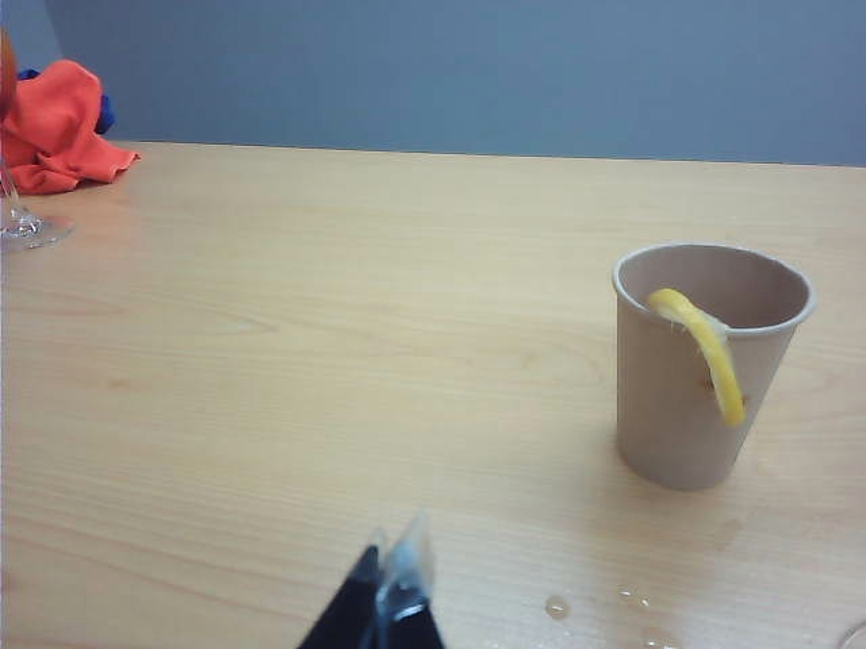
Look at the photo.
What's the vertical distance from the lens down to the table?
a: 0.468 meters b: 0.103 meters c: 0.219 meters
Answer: c
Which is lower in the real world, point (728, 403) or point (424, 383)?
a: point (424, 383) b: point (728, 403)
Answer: a
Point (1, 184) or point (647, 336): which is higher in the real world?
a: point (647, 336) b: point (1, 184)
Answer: a
